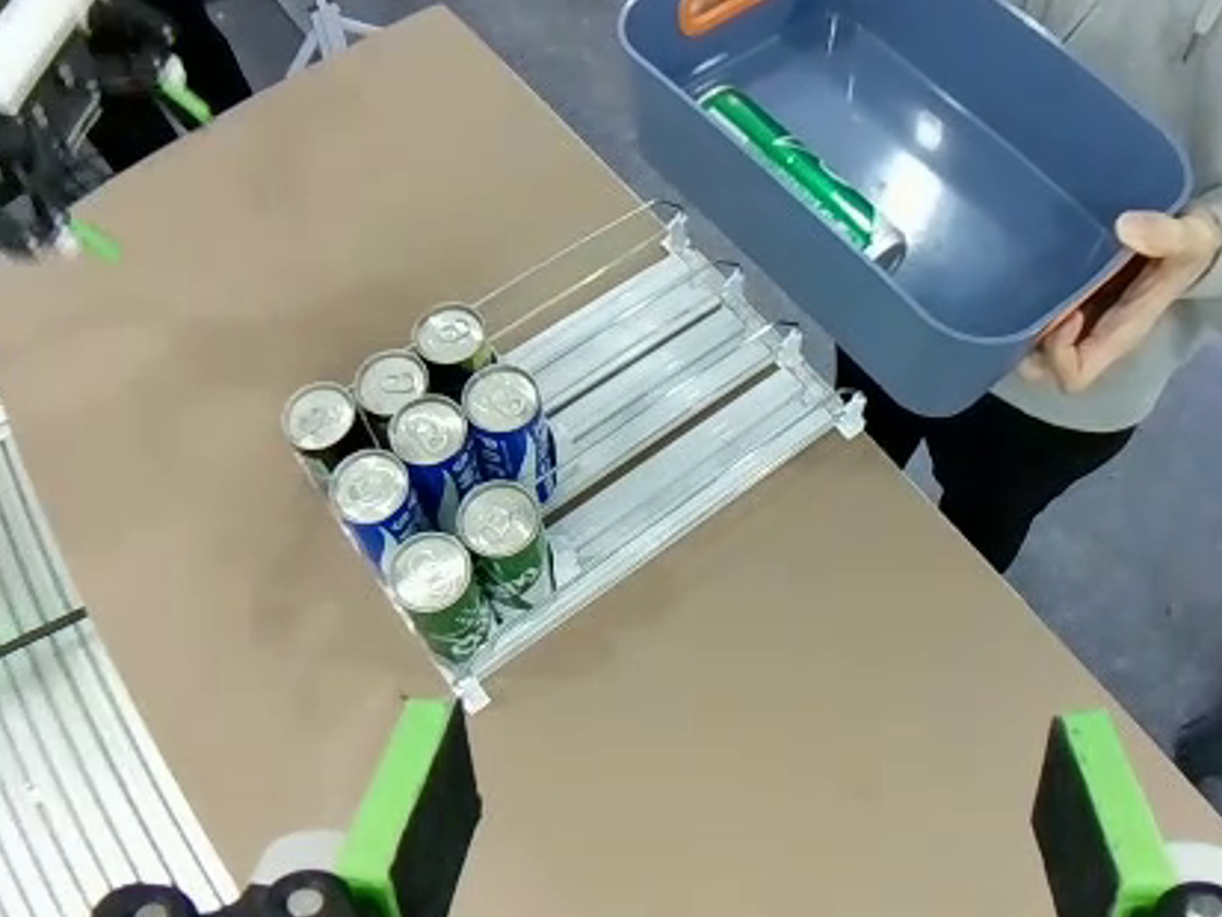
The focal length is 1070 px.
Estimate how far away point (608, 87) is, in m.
2.201
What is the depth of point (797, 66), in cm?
72.2
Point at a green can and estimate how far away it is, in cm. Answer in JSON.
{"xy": [498, 519], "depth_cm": 64.6}
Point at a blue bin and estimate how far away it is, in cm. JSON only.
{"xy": [1007, 158], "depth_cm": 67.5}
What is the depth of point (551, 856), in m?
0.684
